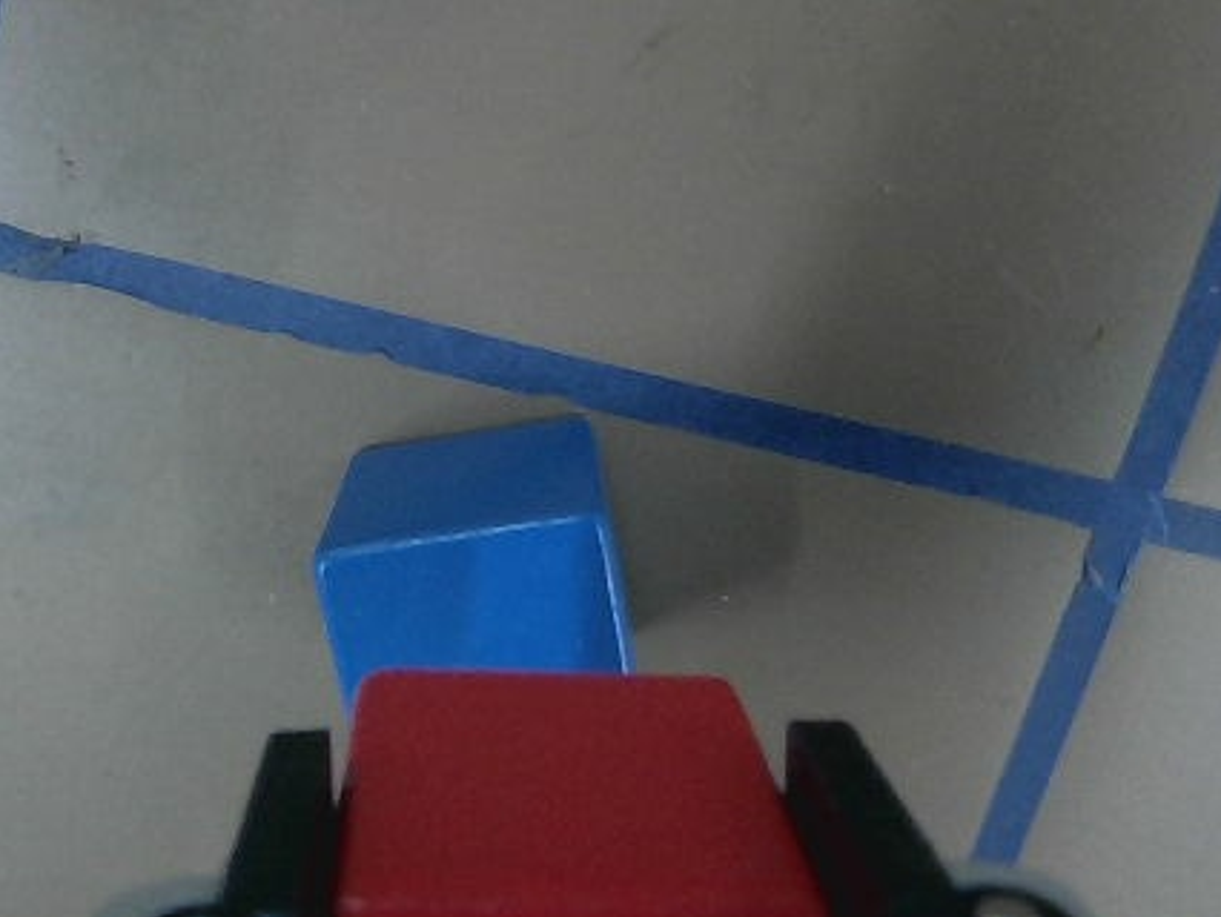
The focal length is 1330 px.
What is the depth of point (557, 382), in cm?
26.0
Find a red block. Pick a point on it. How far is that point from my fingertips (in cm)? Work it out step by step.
Where the fingertips would meet: at (556, 798), depth ~ 16.0 cm
Red block: at (571, 841), depth ~ 13.8 cm
Ahead = object depth - fingertip depth = 13.8 - 16.0 = -2.2 cm
Right of the fingertips ~ 0.0 cm
Down from the fingertips ~ -0.3 cm
Total distance = sqrt(ahead**2 + right**2 + down**2) = sqrt((-2.2)**2 + 0.0**2 + (-0.3)**2) = 2.2 cm
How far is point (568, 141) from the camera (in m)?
0.249
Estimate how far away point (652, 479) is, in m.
0.264
